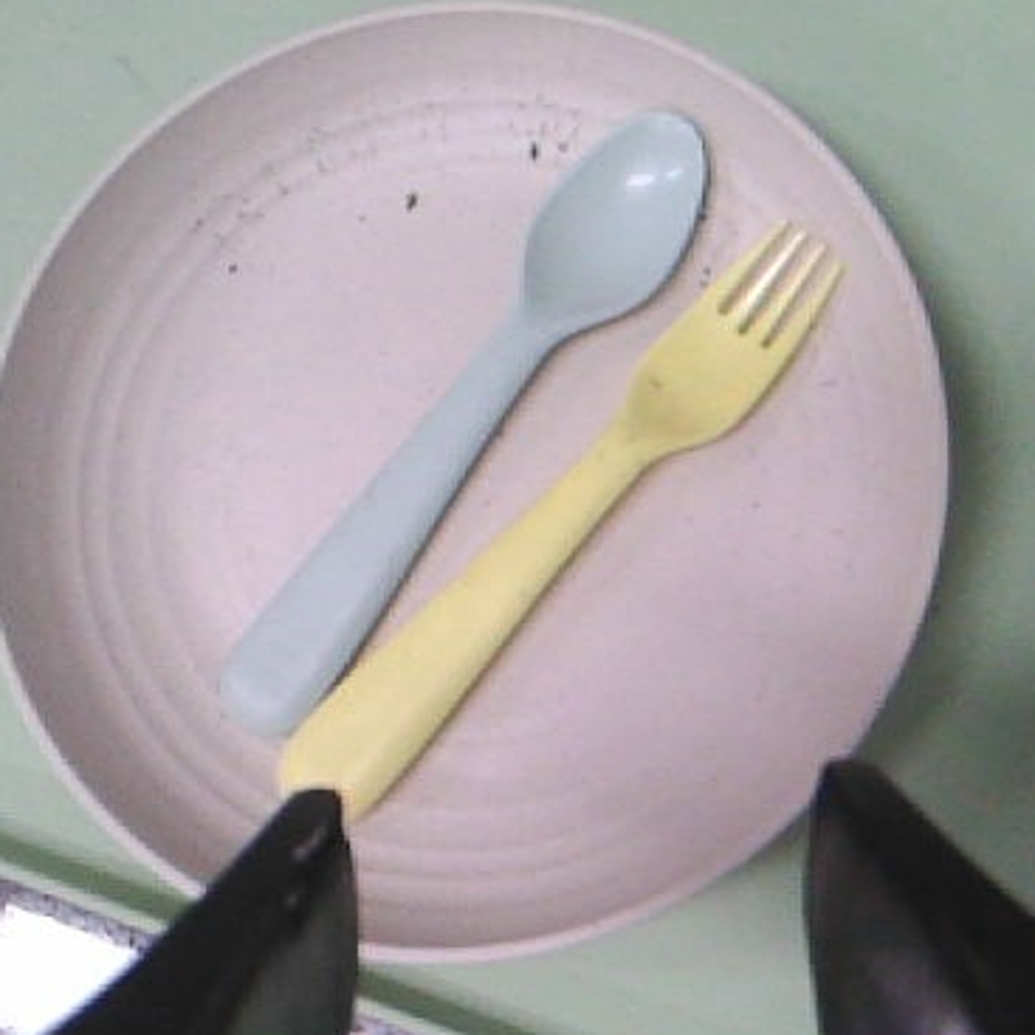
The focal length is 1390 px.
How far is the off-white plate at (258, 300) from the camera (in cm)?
28.7
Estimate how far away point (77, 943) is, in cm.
29.4
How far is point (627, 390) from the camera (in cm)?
30.1
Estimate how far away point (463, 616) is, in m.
0.288
